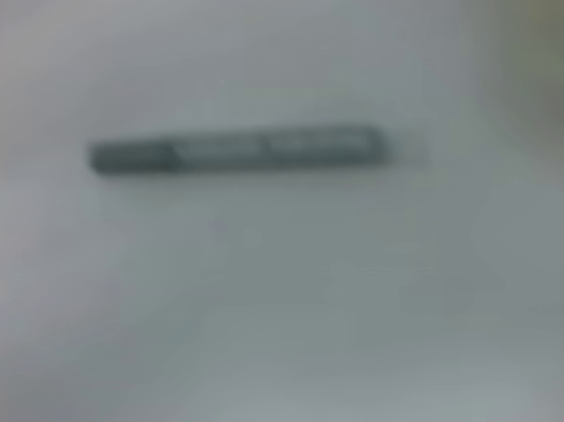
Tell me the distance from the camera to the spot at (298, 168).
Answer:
40.1 centimeters
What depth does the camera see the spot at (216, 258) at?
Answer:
39.2 centimeters
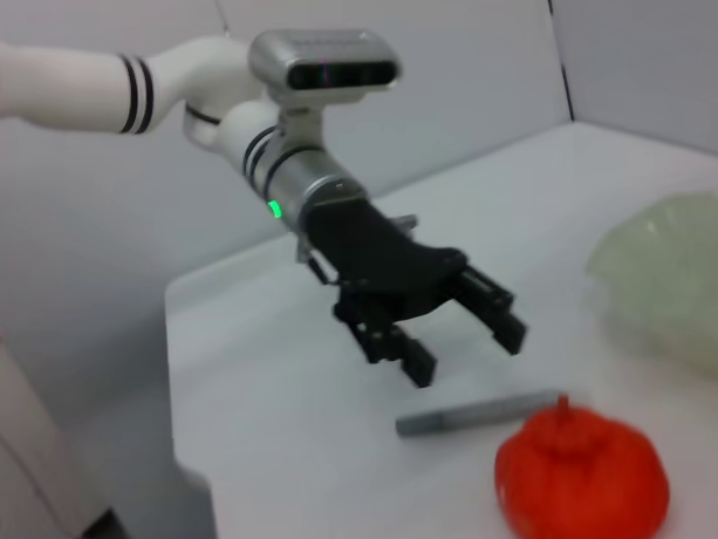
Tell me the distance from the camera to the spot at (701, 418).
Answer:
41.9 centimeters
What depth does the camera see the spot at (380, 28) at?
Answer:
88.7 centimeters
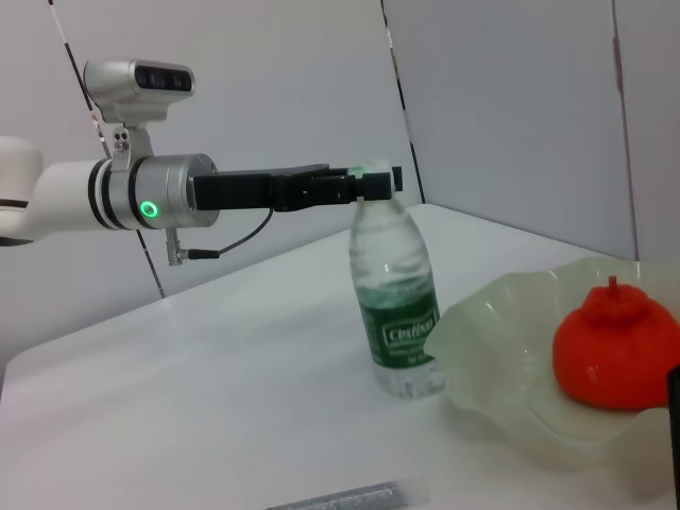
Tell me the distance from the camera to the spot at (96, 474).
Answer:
51.0 centimeters
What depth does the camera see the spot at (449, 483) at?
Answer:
40.6 centimeters
